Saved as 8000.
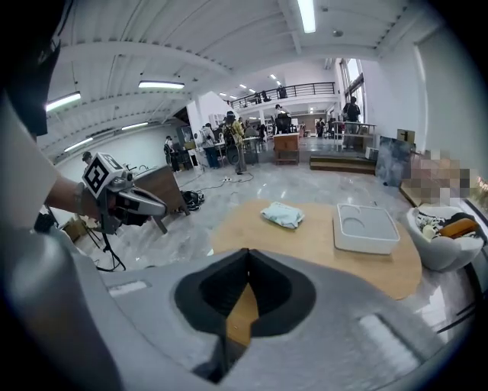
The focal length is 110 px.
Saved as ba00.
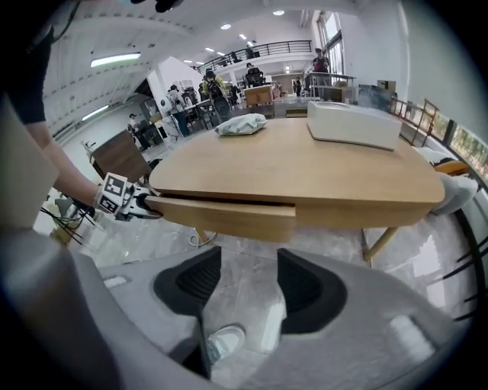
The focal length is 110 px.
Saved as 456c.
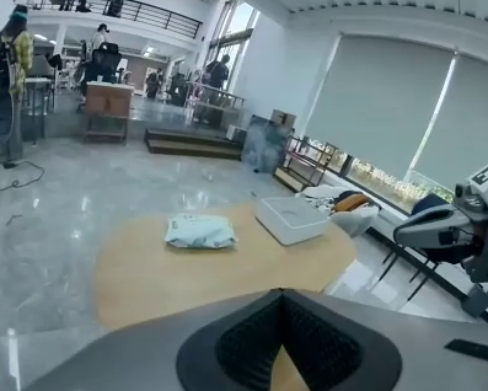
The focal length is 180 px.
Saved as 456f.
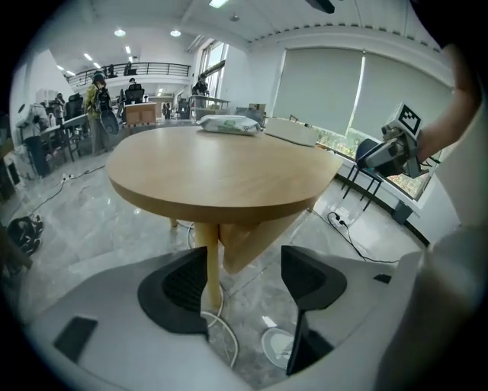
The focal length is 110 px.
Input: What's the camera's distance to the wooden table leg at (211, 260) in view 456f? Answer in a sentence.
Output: The range from the camera to the wooden table leg at (211, 260) in view 456f is 0.6 feet.
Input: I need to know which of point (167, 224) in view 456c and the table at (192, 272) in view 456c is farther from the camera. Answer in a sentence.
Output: In terms of distance to the camera, between point (167, 224) in view 456c and the table at (192, 272) in view 456c the larger belongs to point (167, 224) in view 456c.
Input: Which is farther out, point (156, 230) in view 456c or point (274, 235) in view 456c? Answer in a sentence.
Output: Ranking point (156, 230) in view 456c and point (274, 235) in view 456c by depth, the farther comes out as point (274, 235) in view 456c.
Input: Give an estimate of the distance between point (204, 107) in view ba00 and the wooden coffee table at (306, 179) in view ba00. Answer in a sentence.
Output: The actual distance between point (204, 107) in view ba00 and the wooden coffee table at (306, 179) in view ba00 is close to 13.0 feet.
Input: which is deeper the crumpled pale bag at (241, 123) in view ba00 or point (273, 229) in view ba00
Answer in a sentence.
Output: In terms of distance to the camera, between the crumpled pale bag at (241, 123) in view ba00 and point (273, 229) in view ba00 the larger belongs to the crumpled pale bag at (241, 123) in view ba00.
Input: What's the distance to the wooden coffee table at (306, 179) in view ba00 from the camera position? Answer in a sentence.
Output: The wooden coffee table at (306, 179) in view ba00 lies at roughly 0.6 feet from the camera.
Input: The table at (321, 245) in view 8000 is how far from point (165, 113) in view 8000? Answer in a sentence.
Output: The straight-line distance between point (165, 113) in view 8000 and the table at (321, 245) in view 8000 is 22.0 feet.
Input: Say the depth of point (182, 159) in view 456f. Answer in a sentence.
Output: The range from the camera to point (182, 159) in view 456f is 0.4 feet.
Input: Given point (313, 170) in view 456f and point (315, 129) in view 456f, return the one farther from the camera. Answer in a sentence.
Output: In terms of distance to the camera, between point (313, 170) in view 456f and point (315, 129) in view 456f the larger belongs to point (315, 129) in view 456f.
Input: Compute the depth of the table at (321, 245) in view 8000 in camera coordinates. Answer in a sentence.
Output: In camera coordinates, the table at (321, 245) in view 8000 has a depth of 1.3 feet.
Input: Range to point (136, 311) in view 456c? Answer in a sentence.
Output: Point (136, 311) in view 456c appears at a camera distance of 1.1 feet.
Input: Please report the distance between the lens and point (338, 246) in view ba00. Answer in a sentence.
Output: The range from the camera to point (338, 246) in view ba00 is 1.5 feet.
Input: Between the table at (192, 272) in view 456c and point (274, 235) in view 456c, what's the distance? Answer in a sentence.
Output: Measured in 3D, the distance from the table at (192, 272) in view 456c to point (274, 235) in view 456c is 1.1 feet.
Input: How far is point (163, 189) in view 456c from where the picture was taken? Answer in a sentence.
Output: Looking through the camera, point (163, 189) in view 456c is about 5.7 feet away.
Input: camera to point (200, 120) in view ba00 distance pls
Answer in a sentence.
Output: In camera coordinates, point (200, 120) in view ba00 has a depth of 10.8 feet.
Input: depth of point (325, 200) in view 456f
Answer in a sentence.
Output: Measured from the camera, point (325, 200) in view 456f is 3.6 feet away.
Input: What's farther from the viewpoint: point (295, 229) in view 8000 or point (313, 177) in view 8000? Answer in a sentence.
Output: Between point (295, 229) in view 8000 and point (313, 177) in view 8000, the object deeper in the scene is point (313, 177) in view 8000.
